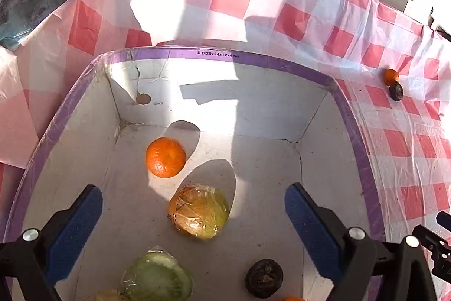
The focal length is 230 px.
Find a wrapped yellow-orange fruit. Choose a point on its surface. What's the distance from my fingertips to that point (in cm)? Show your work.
Where the fingertips would meet: pixel (193, 183), depth ≈ 13.1 cm
Wrapped yellow-orange fruit: pixel (199, 212), depth ≈ 20.7 cm
Forward = object depth − fingertip depth = 20.7 − 13.1 = 7.6 cm
Right of the fingertips ≈ 0.5 cm
Down from the fingertips ≈ 4.9 cm
Straight-line distance = √(forward² + right² + down²) = √(7.6² + 0.5² + 4.9²) = 9.1 cm
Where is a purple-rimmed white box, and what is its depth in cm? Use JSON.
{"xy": [359, 146], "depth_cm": 15.4}
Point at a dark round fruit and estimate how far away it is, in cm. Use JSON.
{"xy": [264, 279], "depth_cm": 17.0}
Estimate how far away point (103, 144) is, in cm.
25.0
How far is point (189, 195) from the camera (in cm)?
22.1
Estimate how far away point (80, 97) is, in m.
0.191
